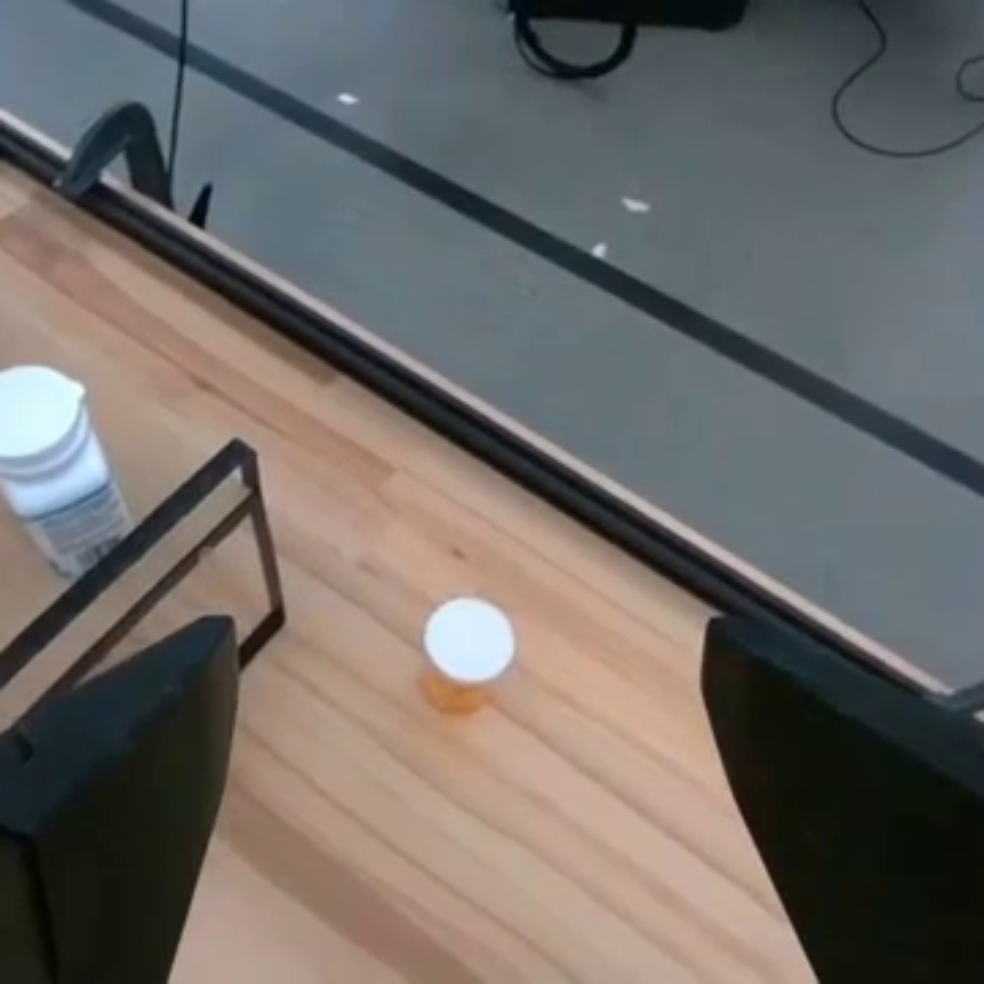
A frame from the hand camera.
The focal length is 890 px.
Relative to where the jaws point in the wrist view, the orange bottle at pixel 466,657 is 7 inches down.
